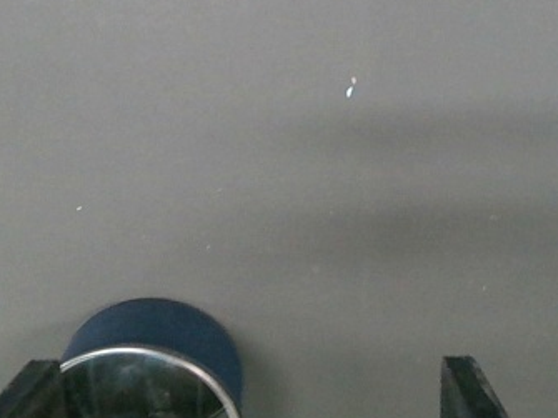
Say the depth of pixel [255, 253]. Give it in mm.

551

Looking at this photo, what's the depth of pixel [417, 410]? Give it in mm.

611

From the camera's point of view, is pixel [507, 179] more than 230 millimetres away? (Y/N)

Y.

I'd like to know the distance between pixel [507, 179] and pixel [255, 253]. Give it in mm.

218

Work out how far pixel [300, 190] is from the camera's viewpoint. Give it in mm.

531

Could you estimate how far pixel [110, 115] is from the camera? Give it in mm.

507

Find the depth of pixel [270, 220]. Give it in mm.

540

